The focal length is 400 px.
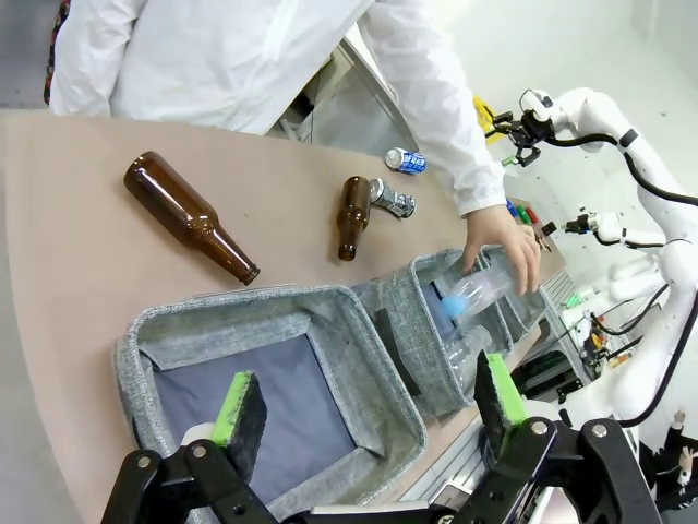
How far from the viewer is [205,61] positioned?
46.9 centimetres

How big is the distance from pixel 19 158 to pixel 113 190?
12.9cm

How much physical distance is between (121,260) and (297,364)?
0.761 ft

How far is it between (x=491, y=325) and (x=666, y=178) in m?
0.536

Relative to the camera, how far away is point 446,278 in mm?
757

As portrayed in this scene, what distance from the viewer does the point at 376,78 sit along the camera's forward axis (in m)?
1.354

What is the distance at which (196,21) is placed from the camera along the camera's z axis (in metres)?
0.411

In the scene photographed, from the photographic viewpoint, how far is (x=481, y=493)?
0.248 ft

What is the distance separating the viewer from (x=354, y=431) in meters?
0.450

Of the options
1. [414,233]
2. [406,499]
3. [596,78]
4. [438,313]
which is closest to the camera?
[406,499]

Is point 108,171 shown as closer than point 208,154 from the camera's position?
Yes

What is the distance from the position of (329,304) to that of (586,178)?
10.529 feet

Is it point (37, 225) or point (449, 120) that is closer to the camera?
point (37, 225)

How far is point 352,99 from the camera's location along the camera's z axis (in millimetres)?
2195

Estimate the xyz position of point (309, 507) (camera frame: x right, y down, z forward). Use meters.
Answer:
(-0.042, 0.248, 0.358)

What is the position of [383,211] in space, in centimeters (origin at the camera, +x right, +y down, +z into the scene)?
(7.0, -11.7, 80.5)

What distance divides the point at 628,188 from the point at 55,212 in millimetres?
3538

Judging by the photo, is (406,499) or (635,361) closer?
(406,499)

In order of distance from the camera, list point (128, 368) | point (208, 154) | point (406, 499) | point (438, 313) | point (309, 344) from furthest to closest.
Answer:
point (438, 313) → point (406, 499) → point (208, 154) → point (309, 344) → point (128, 368)

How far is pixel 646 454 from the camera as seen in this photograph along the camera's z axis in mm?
1817

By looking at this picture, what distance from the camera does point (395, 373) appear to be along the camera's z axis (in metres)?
0.450

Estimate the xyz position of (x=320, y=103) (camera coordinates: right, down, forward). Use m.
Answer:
(-0.189, -1.066, 2.399)

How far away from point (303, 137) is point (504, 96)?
1594 millimetres
